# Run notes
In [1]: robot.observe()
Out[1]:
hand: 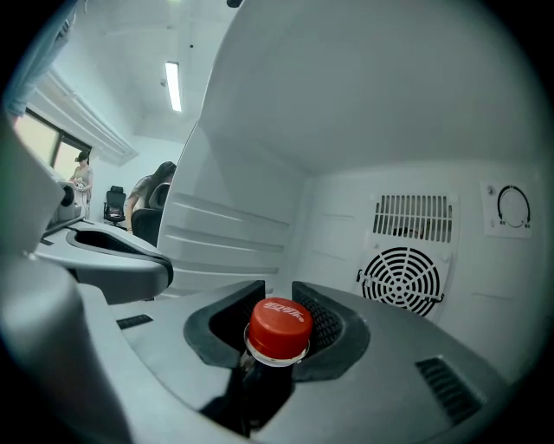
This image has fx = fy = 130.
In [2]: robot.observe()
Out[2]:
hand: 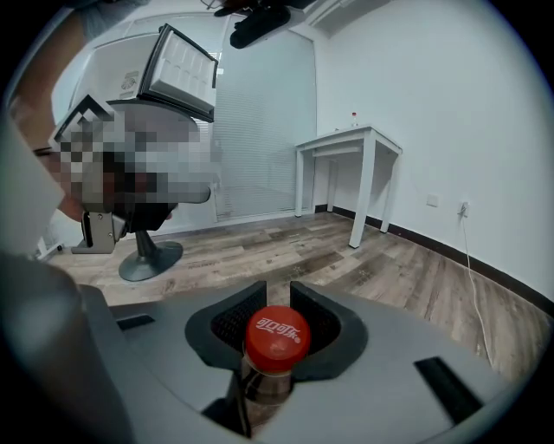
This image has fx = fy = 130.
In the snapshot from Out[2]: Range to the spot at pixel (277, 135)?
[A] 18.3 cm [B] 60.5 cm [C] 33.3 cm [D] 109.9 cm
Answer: D
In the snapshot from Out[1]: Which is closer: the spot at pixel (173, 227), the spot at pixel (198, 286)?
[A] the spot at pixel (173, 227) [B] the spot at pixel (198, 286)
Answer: A
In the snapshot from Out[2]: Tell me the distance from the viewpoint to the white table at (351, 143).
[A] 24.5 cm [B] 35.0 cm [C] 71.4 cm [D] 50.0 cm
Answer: C
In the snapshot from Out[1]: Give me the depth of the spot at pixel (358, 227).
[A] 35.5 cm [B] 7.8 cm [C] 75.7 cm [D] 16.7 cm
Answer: D
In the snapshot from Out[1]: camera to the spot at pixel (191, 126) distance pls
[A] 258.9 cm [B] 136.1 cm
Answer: A
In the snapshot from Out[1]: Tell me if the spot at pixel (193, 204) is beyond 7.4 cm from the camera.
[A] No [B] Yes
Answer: B
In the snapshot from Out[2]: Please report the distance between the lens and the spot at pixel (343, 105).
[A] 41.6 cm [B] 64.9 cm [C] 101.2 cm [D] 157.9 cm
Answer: C
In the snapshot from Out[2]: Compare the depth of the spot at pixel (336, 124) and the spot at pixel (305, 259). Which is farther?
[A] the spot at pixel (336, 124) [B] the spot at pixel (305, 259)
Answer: A
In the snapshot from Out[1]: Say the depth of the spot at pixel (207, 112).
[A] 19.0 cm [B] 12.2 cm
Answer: B
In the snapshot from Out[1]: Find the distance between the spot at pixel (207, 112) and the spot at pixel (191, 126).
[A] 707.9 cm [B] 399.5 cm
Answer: B
